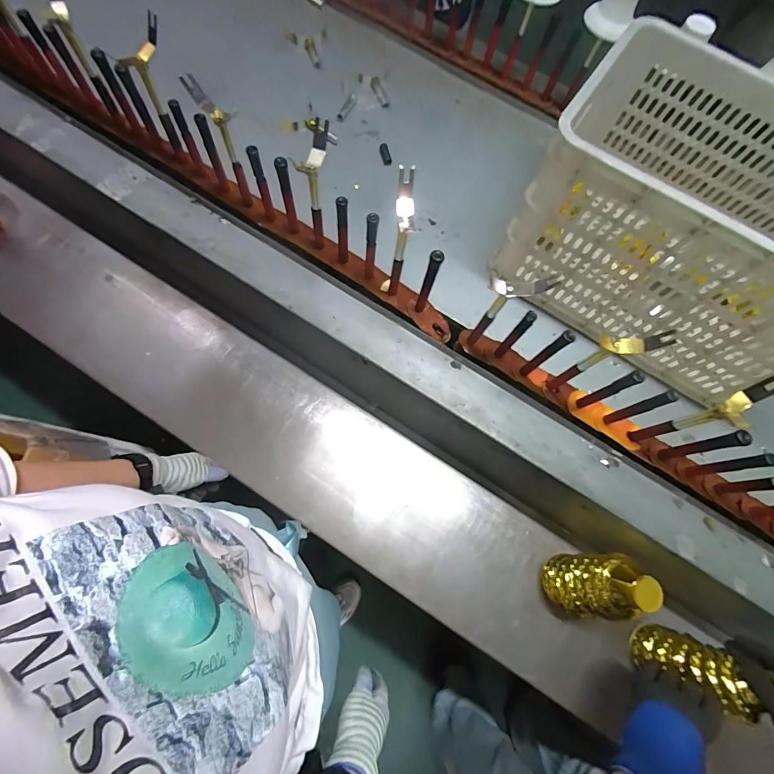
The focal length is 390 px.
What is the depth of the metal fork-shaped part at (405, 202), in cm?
51.9
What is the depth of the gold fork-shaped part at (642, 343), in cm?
48.2
